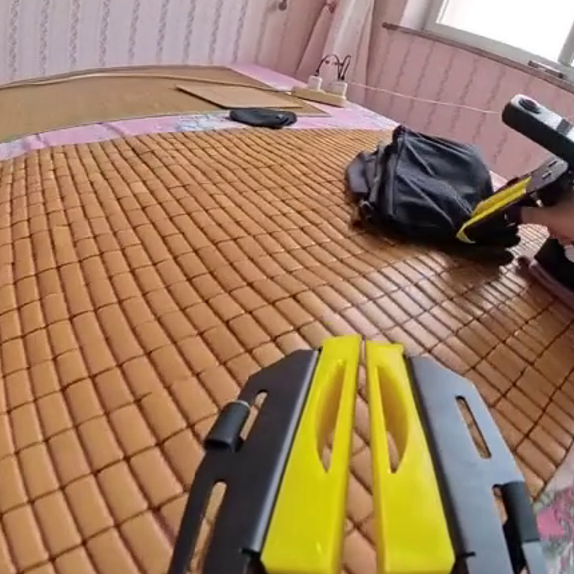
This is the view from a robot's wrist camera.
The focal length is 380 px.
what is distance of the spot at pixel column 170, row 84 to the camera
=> ~117.9 centimetres
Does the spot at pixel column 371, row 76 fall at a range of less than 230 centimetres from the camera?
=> Yes
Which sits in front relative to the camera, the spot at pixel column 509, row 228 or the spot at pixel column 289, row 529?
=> The spot at pixel column 289, row 529
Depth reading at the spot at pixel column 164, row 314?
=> ~33.7 centimetres
